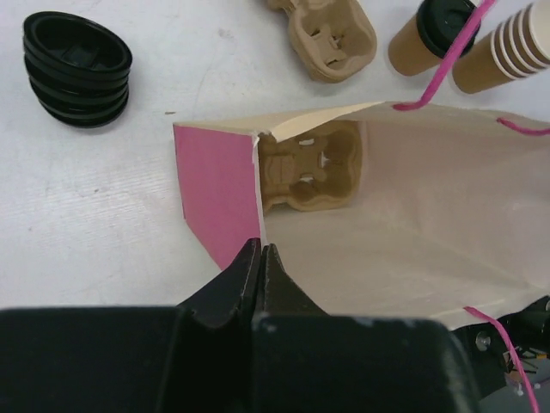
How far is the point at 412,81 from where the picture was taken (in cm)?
52.4

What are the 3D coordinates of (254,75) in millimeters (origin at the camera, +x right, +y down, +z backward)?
(-24, -177, -443)

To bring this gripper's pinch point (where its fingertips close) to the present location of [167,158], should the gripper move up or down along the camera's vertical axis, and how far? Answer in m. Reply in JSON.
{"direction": "up", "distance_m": 0.078}

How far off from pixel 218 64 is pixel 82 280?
0.303m

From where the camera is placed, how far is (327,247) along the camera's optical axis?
330mm

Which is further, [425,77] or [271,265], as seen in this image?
[425,77]

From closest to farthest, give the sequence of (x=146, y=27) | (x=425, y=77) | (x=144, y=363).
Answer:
(x=144, y=363)
(x=146, y=27)
(x=425, y=77)

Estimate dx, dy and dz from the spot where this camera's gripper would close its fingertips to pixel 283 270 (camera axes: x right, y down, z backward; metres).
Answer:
(0.008, 0.002, 0.042)

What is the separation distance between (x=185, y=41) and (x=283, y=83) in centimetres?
13.4

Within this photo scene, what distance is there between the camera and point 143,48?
40.0 centimetres

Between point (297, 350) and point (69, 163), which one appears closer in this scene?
point (297, 350)

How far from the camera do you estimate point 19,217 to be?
34.9 cm

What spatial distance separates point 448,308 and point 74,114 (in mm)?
367

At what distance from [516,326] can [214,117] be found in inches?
21.28

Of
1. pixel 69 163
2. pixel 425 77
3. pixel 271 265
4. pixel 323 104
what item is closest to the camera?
pixel 271 265

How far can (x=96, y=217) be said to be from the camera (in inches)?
14.65

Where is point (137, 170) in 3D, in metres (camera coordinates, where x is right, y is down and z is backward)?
(-0.157, -0.046, -0.389)

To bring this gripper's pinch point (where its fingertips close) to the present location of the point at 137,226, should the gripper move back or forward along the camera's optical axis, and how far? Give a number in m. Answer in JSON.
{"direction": "forward", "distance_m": 0.235}

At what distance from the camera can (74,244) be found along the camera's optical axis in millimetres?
363

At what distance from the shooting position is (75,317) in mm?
33

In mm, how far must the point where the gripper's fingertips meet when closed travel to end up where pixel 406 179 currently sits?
245

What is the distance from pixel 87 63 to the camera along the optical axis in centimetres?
32.6

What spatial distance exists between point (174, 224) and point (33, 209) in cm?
14.5

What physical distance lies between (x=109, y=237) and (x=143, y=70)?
0.199 meters

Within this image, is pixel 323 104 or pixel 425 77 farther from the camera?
pixel 425 77

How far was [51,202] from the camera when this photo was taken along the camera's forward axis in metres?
0.359

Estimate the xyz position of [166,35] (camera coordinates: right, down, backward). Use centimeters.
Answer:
(-13.1, -21.4, -41.0)
